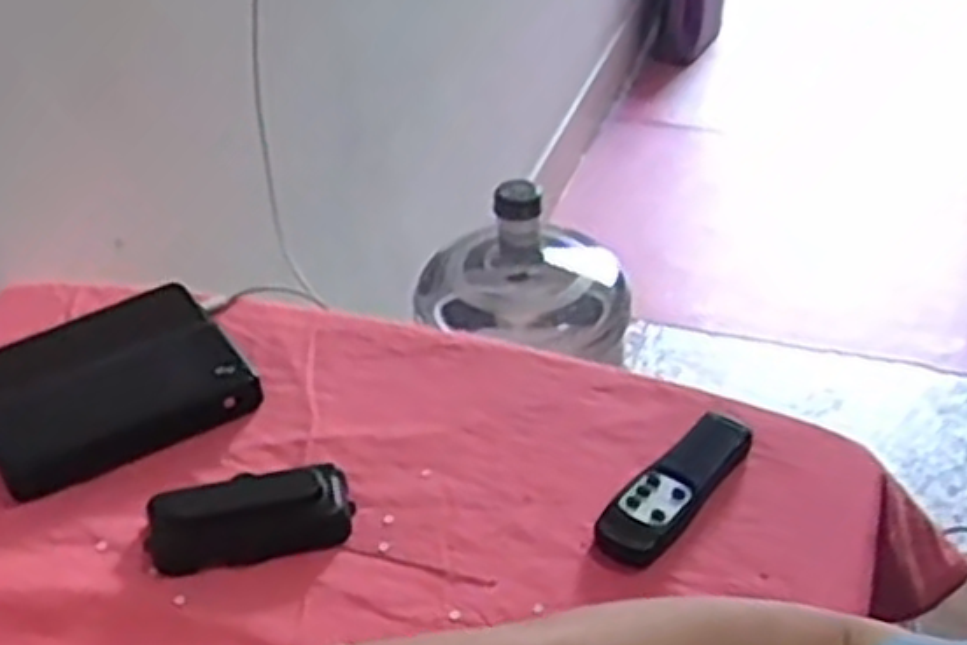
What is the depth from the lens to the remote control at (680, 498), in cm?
63.6
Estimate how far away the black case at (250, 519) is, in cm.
62.9
